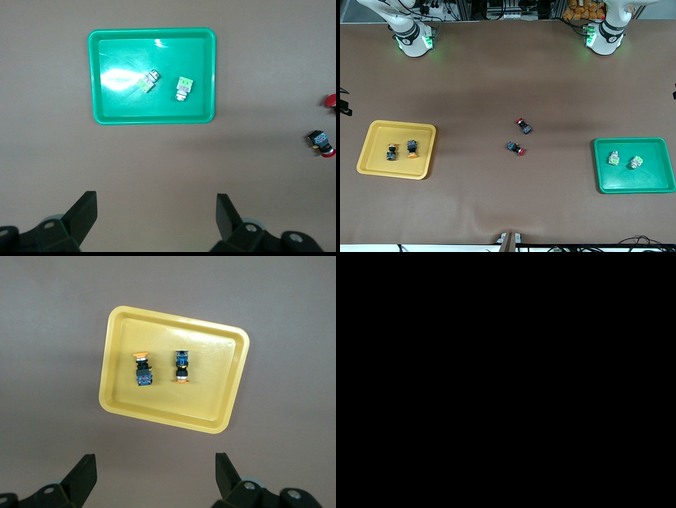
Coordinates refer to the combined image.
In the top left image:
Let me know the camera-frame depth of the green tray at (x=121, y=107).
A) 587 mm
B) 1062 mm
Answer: A) 587 mm
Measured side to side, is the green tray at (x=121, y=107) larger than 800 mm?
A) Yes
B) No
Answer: B) No
